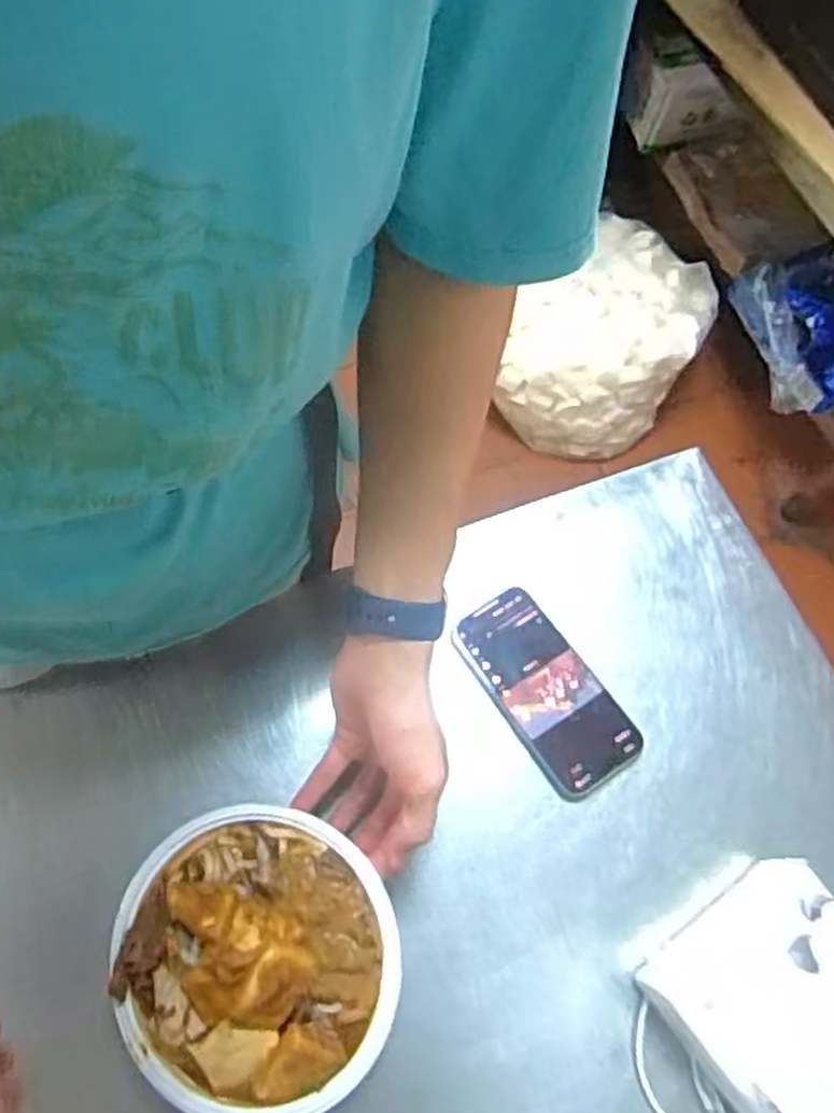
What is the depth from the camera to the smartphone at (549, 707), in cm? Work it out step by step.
Opposite edges: (481, 605), (611, 779)
Physical span across the line of sight ≈ 15.5 cm
Span in the image = sqrt((611 - 481)^2 + (779 - 605)^2) = 217 px
Focal length ≈ 820 px
Depth = focal length * physical span / span in the image = 820 * 15.5 / 217 = 58.6 cm
